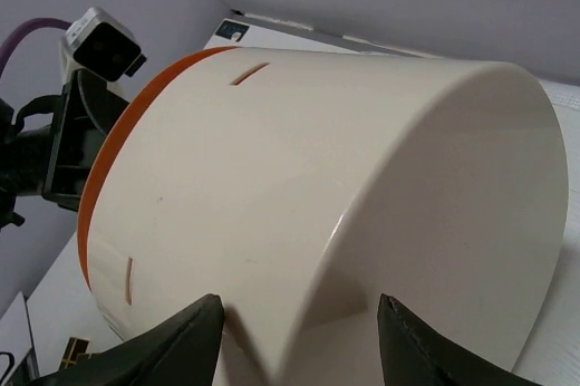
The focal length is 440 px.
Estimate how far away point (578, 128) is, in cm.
35.7
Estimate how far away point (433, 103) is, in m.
0.138
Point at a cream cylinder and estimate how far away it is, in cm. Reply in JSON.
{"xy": [298, 185], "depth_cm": 14.1}
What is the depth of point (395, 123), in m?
0.137
